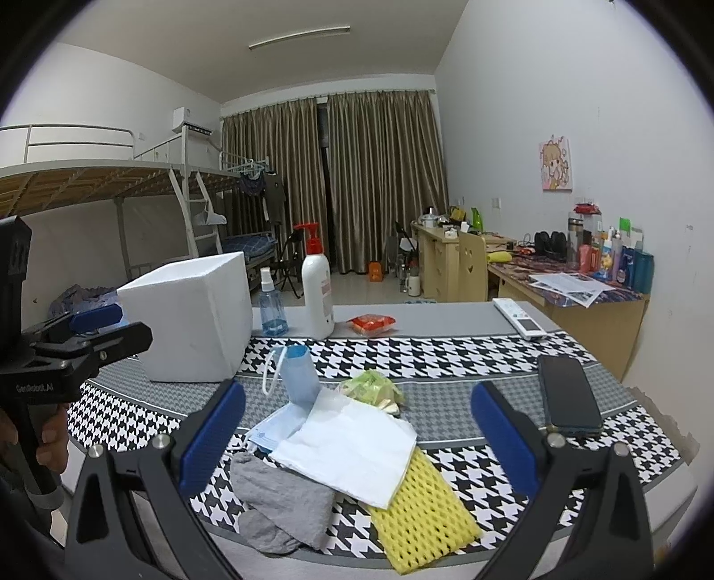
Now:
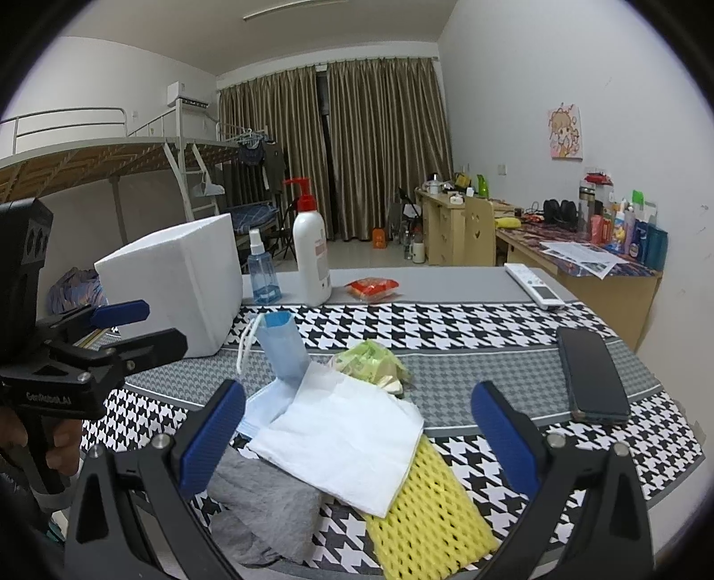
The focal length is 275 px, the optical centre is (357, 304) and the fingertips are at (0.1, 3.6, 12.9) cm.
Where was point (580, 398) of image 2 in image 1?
[555, 416]
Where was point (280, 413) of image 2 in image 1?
[296, 430]
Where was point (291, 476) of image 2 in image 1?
[308, 479]
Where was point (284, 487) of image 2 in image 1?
[303, 487]
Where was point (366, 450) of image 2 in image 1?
[370, 458]
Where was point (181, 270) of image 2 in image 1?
[204, 305]
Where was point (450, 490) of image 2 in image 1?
[439, 489]
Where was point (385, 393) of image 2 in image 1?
[384, 413]
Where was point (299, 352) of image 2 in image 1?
[312, 380]
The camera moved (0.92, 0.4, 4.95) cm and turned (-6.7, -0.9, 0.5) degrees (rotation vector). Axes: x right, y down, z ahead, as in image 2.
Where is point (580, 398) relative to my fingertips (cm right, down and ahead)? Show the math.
Same point in image 1: (555, 416)
Lens distortion: too large to triangulate
Depth by eye ≈ 18.4 cm
Right of the camera ≈ 21.2 cm
Down from the camera ≈ 9.0 cm
From the fingertips = (right, down, depth) − fingertips = (21.2, 9.0, 18.4) − (0.1, 3.6, 12.9) = (21.1, 5.4, 5.5) cm
Is that point where the fingertips would close? no
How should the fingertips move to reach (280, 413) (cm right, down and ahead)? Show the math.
Same point in image 1: (296, 430)
Lens distortion: small
Without the rotation = (296, 430) rotated by (6.7, 0.9, -0.5) degrees = (304, 393)
Parallax in x = 304 − 280 = 24 px
Pixels from centre = 304 − 357 = -53 px
Depth = (focal length × move right − pixels from centre × move ahead) / parallax = (275 × 0.92 − (-53) × 4.95) / 24 = (253 − (-262.35)) / 24 = 515.35 / 24 = 21.5 cm
Right of the camera ≈ -6.6 cm
Down from the camera ≈ 9.4 cm
From the fingertips = (right, down, depth) − fingertips = (-6.6, 9.4, 21.5) − (0.1, 3.6, 12.9) = (-6.7, 5.8, 8.6) cm
Is that point where the fingertips would close? no
